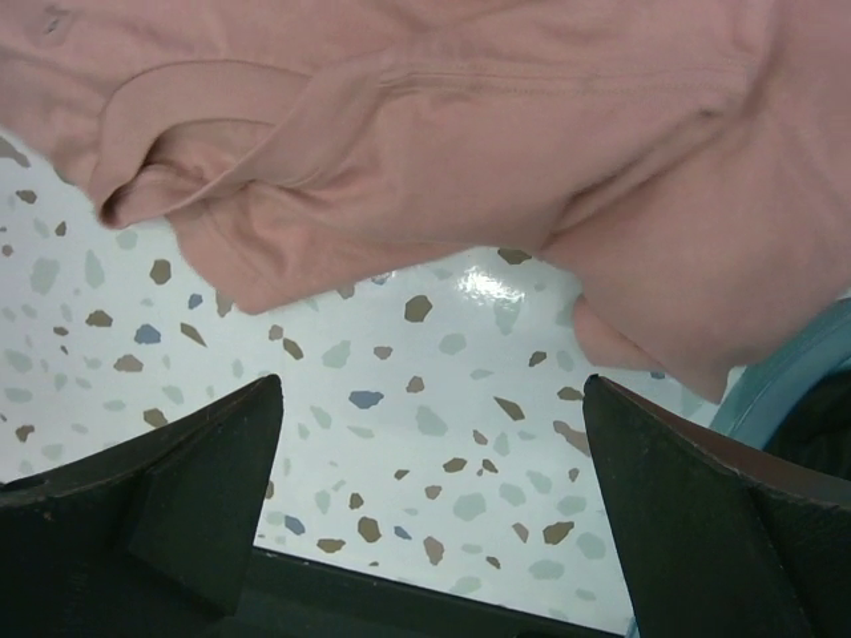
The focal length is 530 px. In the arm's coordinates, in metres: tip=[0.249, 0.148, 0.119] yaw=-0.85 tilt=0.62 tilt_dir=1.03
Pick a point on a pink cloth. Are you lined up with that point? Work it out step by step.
Pink cloth: at (648, 145)
Going straight down, the gripper lands at: (483, 301)
Gap right in the picture ~ 0.066 m
Gap up in the picture ~ 0.070 m
Picture right, in the arm's axes = (cos(yaw), sin(yaw)) = (cos(-0.85), sin(-0.85)) = (0.660, -0.751)
Picture up, in the arm's axes = (-sin(yaw), cos(yaw)) = (0.751, 0.660)
Move = gap right * picture right + gap up * picture up = 0.066 * (0.660, -0.751) + 0.070 * (0.751, 0.660) = (0.096, -0.003) m
New position = tip + move = (0.249, 0.148) + (0.096, -0.003) = (0.345, 0.145) m
Length of the move = sqrt(0.096**2 + (-0.003)**2) = 0.096 m
Lined up (within 0.02 m)? 0.096 >= 0.02, so no
